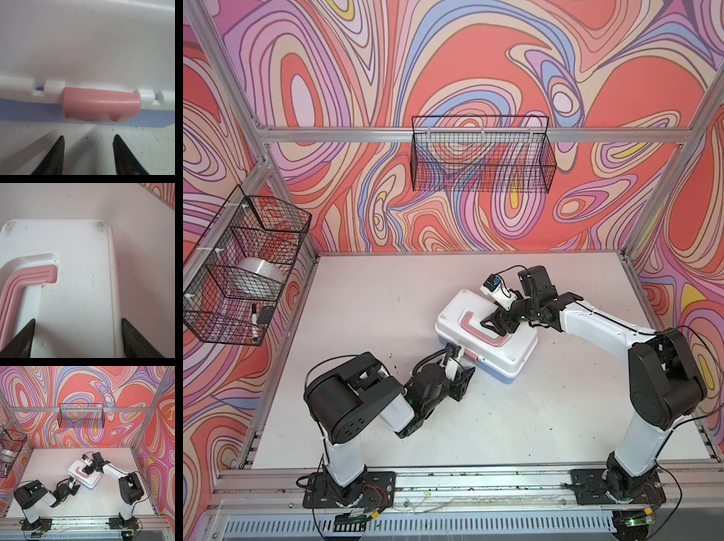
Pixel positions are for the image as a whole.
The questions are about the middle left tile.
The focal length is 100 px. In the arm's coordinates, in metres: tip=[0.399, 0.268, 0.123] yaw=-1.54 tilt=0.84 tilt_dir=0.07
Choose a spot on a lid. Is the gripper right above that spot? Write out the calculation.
Lid: at (78, 250)
Spot straight below the gripper: (75, 324)
Gap right in the picture ≈ 0.004 m
Gap up in the picture ≈ 0.064 m
Picture right, in the arm's axes = (cos(yaw), sin(yaw)) = (cos(-1.54), sin(-1.54)) = (0.031, -1.000)
Picture up, in the arm's axes = (-sin(yaw), cos(yaw)) = (1.000, 0.031)
Move = gap right × picture right + gap up × picture up = 0.004 × (0.031, -1.000) + 0.064 × (1.000, 0.031) = (0.064, -0.002) m
Target = tip + move = (0.399, 0.268) + (0.064, -0.002) = (0.463, 0.266) m
Length of the move = √(0.064² + (-0.002)²) = 0.064 m
Lined up (within 0.02 m)? 0.064 ≥ 0.02, so no
